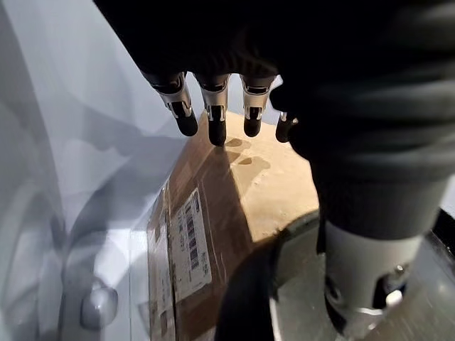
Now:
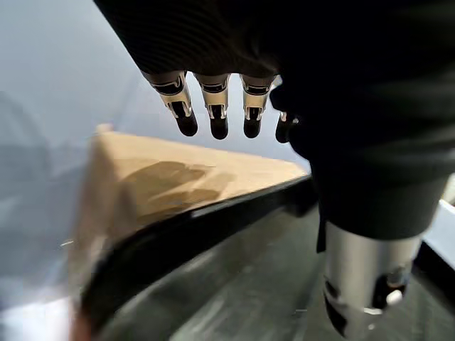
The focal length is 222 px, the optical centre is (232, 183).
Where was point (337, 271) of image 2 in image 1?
on the gripper
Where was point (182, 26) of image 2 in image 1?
on the gripper
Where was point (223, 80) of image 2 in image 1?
on the gripper
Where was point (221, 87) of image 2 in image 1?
on the gripper
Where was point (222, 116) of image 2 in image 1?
on the gripper
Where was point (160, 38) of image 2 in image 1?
on the gripper
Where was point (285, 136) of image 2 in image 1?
on the gripper
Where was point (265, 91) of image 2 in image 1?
on the gripper
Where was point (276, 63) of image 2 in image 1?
on the gripper
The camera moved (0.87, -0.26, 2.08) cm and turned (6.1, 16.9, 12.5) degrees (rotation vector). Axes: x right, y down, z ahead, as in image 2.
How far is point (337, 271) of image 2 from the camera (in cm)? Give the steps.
Same point in image 1: it moves with the camera, so can't triangulate
Depth ≈ 7.7 cm
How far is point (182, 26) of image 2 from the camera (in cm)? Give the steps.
Same point in image 1: it moves with the camera, so can't triangulate
Depth ≈ 6.4 cm
